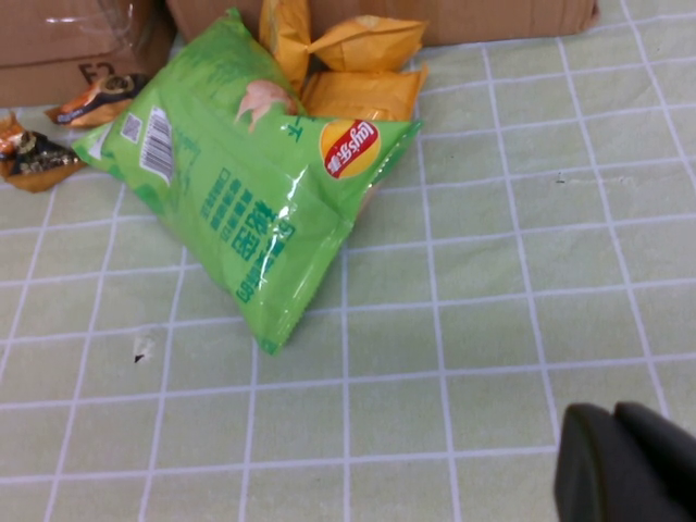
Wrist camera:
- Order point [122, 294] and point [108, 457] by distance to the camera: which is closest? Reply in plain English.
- Of point [122, 294] and point [108, 457], nearest the camera position is point [108, 457].
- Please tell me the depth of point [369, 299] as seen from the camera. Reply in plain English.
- In camera coordinates, point [369, 299] has a depth of 357 millimeters.
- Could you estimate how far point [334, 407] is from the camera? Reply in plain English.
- Relative to the camera, point [334, 407] sits at a depth of 326 millimeters.
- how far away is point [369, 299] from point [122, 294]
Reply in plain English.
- The distance from point [122, 294] to point [369, 299] is 144 millimeters.
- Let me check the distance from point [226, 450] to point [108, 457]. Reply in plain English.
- Point [226, 450] and point [108, 457] are 60 millimeters apart.
